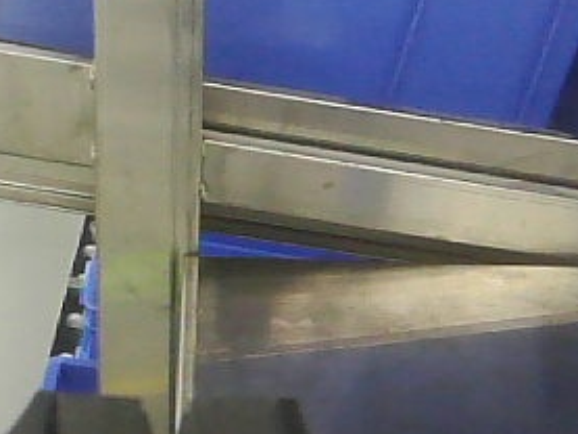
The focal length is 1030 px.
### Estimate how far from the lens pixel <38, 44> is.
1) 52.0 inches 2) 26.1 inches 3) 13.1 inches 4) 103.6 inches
2) 26.1 inches

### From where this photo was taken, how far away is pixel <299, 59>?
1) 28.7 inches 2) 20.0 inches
1) 28.7 inches

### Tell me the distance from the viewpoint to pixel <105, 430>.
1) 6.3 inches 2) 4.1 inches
2) 4.1 inches

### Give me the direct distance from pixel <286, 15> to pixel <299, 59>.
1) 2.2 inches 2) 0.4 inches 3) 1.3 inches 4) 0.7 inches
3) 1.3 inches

